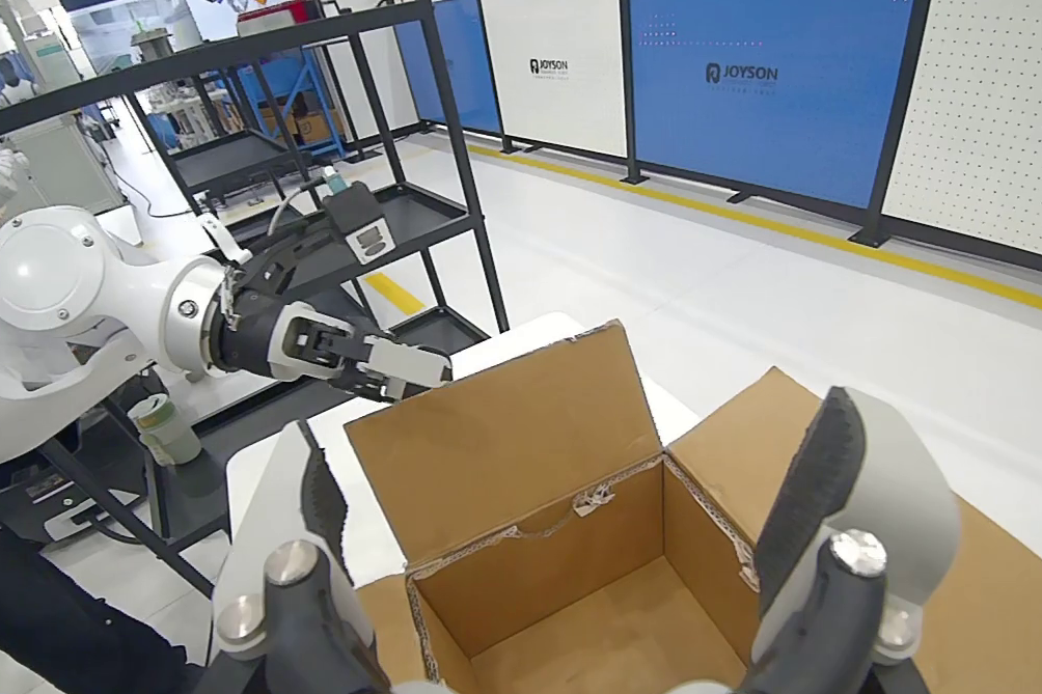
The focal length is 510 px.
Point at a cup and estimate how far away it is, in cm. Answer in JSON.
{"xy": [166, 434], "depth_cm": 89.1}
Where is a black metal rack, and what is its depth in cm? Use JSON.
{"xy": [419, 221], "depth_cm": 97.1}
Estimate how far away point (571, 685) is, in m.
0.454
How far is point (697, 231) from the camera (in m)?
2.416
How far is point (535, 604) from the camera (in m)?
0.480
